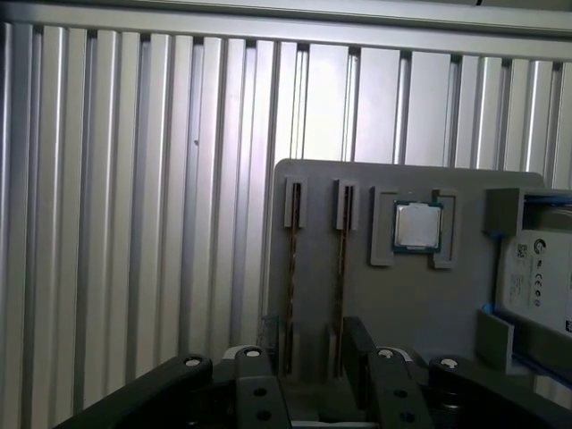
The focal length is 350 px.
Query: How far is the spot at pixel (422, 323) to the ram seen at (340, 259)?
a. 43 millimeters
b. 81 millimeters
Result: b.
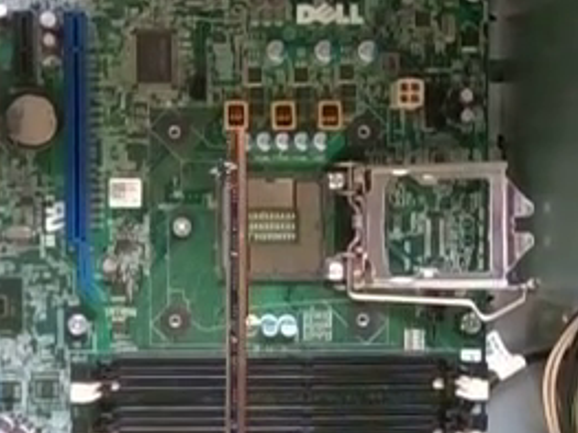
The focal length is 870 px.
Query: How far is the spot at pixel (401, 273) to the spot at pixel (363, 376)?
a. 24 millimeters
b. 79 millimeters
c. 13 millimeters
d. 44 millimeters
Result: d.
